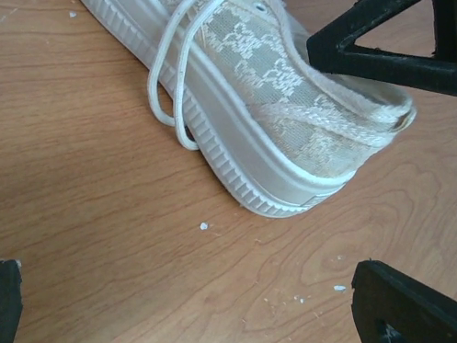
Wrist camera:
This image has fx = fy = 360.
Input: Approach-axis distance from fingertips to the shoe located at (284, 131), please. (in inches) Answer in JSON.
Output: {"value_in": 3.3}
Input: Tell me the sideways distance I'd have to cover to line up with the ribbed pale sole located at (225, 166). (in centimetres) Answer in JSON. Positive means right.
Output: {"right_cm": 2.1}
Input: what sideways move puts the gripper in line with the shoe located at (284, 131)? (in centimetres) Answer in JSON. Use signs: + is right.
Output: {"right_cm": 4.5}
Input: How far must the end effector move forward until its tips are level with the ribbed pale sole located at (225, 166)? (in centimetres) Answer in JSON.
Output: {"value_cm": 10.3}
